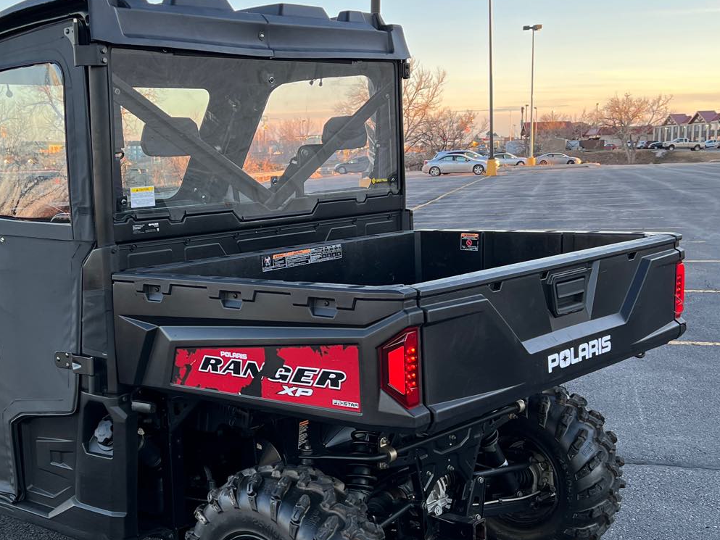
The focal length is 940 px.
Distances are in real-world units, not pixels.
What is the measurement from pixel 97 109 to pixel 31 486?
1.58 meters

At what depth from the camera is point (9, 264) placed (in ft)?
11.8

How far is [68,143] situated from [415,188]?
3673 centimetres

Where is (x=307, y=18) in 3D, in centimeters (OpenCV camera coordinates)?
(-23, -105, 403)

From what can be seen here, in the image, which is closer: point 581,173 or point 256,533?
point 256,533

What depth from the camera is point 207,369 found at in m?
3.06

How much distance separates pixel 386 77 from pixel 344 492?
2098 mm

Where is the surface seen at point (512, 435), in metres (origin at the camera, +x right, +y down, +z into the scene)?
(0.66, 0.73, 4.18)

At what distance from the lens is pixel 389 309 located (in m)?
2.69

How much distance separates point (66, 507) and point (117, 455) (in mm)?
389

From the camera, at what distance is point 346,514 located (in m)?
2.99

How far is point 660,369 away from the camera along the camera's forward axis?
8011 mm

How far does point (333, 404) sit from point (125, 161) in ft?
4.08

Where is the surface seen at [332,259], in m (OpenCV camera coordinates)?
(-0.13, -0.04, 4.19)

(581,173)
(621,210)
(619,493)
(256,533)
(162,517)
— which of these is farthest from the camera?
(581,173)

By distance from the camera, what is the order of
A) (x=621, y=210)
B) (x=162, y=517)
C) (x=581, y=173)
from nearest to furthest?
(x=162, y=517) → (x=621, y=210) → (x=581, y=173)

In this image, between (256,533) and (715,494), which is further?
(715,494)

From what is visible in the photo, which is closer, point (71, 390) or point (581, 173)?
point (71, 390)

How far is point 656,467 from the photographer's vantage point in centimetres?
561

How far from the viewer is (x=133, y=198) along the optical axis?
341 centimetres

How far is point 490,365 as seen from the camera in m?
2.97

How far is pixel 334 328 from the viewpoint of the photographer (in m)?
2.80

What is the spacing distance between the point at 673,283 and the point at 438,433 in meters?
1.40
